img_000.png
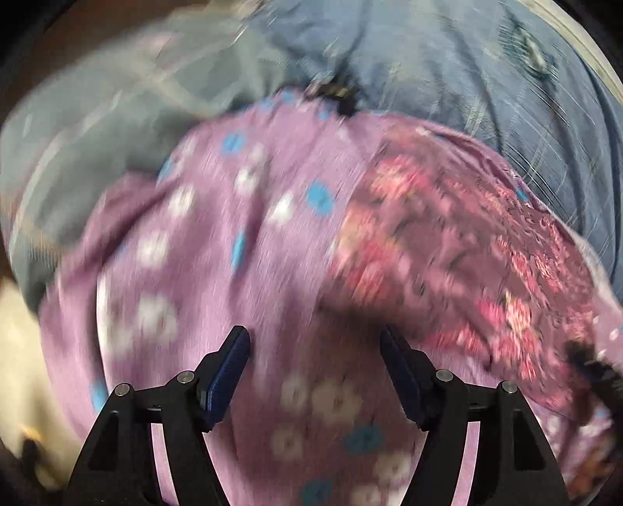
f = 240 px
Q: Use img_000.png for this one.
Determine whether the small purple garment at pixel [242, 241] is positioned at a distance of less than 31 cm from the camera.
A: yes
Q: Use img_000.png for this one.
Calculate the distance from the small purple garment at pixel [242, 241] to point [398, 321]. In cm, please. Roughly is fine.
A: 12 cm
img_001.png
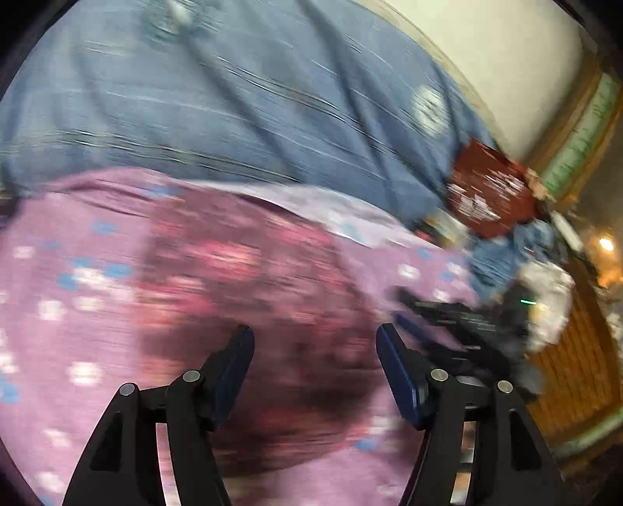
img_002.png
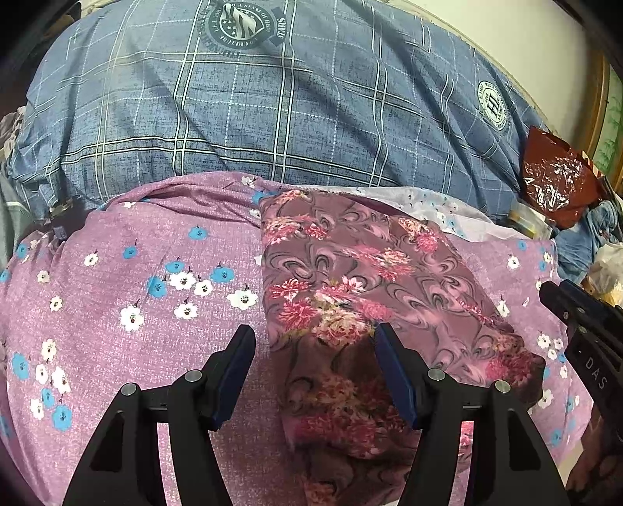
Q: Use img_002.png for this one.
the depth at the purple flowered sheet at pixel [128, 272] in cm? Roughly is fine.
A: 21 cm
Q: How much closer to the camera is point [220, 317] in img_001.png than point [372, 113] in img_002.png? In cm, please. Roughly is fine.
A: 12 cm
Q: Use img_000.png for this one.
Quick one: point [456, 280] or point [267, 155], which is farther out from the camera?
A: point [267, 155]
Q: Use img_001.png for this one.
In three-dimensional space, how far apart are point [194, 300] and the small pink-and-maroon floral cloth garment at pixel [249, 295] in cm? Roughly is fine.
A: 6 cm
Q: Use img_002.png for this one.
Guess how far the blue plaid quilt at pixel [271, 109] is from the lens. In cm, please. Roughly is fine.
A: 31 cm
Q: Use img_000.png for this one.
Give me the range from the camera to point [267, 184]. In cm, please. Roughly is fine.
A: 20 cm
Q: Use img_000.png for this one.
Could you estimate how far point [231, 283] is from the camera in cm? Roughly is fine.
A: 15 cm
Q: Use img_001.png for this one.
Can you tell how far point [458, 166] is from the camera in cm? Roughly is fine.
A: 58 cm
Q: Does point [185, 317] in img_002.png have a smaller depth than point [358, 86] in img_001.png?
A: yes
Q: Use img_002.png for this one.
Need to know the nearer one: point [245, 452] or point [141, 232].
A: point [245, 452]
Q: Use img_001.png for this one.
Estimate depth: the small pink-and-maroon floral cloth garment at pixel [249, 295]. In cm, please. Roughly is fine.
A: 25 cm
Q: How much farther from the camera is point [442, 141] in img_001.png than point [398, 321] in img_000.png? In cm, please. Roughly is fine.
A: 42 cm
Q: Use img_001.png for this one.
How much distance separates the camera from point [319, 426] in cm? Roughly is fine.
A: 18 cm
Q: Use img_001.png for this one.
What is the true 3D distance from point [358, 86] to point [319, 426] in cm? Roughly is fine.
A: 53 cm
